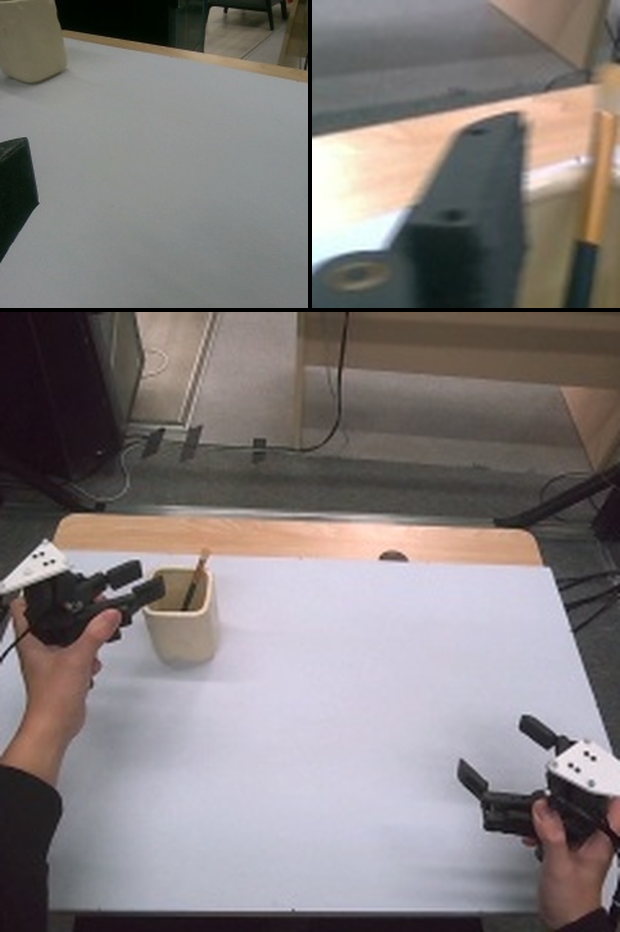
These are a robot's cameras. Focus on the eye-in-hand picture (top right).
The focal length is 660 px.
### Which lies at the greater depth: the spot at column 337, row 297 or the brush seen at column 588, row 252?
the brush seen at column 588, row 252

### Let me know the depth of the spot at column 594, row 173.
18.6 centimetres

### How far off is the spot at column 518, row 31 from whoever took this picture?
226.1 centimetres

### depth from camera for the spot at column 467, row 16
229.8 centimetres

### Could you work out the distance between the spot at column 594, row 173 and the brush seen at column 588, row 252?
2.3 centimetres

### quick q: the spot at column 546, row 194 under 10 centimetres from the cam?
no

